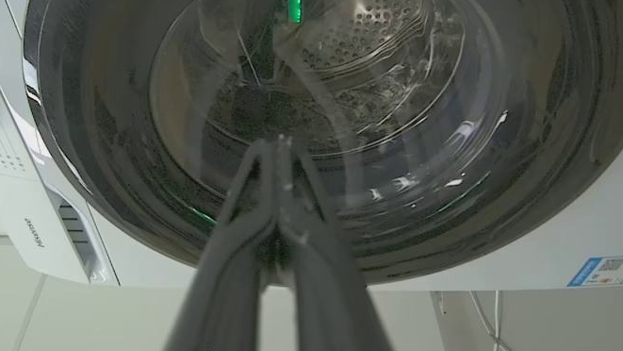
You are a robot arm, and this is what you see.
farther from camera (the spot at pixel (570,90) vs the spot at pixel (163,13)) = The spot at pixel (570,90)
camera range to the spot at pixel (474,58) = 38.8 cm
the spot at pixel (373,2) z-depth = 37.5 cm
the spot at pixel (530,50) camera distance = 36.1 cm
